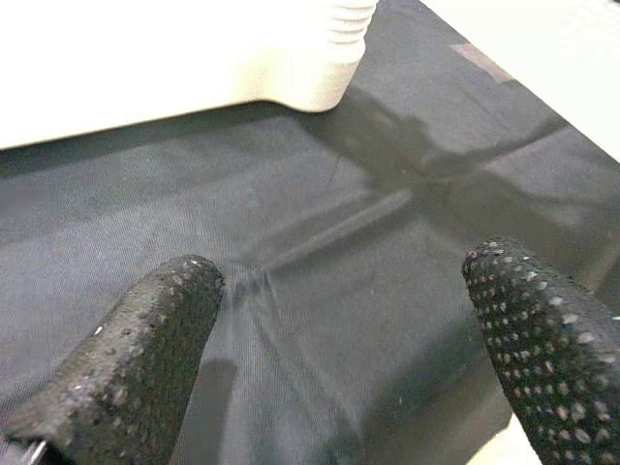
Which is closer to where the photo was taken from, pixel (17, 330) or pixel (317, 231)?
pixel (17, 330)
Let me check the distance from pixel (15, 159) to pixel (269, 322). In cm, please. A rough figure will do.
13 cm
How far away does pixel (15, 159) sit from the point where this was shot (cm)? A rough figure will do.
16 cm
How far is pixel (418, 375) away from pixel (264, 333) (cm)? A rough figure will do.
6 cm
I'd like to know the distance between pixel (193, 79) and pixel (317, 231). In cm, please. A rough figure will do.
10 cm
